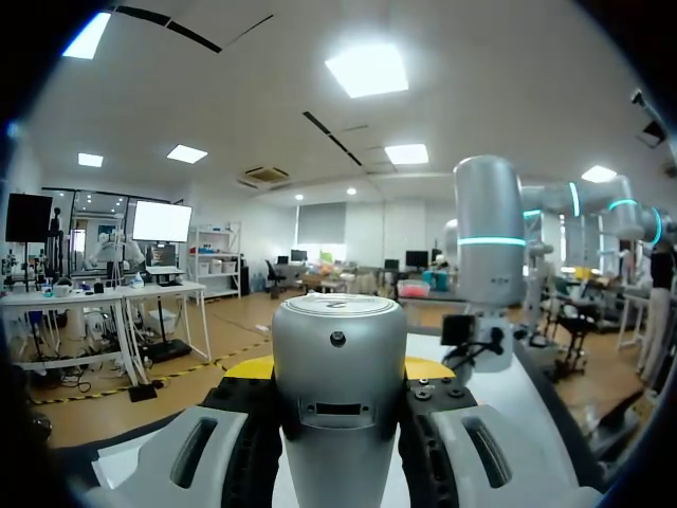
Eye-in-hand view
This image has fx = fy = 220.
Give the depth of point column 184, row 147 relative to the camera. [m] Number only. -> 2.41
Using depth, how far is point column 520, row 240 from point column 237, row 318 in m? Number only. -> 3.65
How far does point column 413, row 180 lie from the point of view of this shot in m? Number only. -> 3.99
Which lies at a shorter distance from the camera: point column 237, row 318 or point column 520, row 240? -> point column 520, row 240
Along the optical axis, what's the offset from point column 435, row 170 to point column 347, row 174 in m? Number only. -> 0.55
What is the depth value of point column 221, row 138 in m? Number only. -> 2.44
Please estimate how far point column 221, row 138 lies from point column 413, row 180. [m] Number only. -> 3.42
